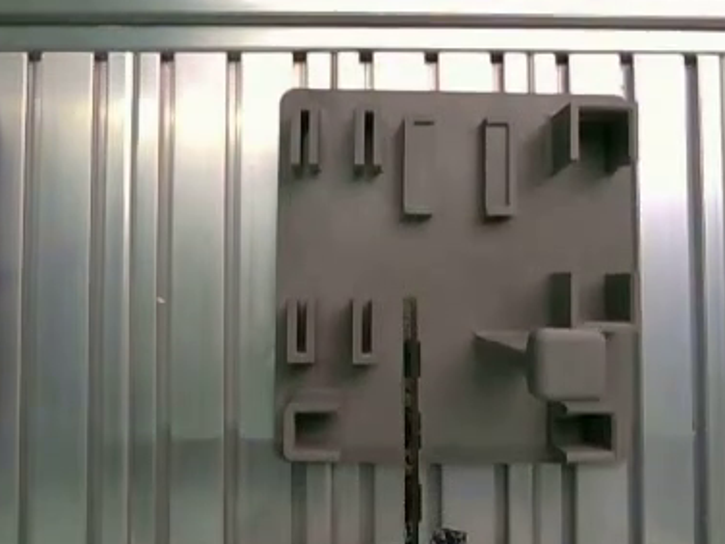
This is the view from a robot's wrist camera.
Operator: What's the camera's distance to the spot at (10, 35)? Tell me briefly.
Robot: Roughly 0.453 m from the viewpoint.
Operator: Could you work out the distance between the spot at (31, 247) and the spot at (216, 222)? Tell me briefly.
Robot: Approximately 0.110 m.
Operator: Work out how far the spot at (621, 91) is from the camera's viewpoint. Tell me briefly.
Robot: Around 0.461 m.
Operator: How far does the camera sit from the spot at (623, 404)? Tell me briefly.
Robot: Around 0.431 m.
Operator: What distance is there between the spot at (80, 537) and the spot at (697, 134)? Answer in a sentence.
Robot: That's roughly 0.439 m.
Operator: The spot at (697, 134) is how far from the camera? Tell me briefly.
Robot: 0.462 m, roughly.
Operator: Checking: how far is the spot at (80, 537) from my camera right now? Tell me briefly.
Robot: 0.444 m.
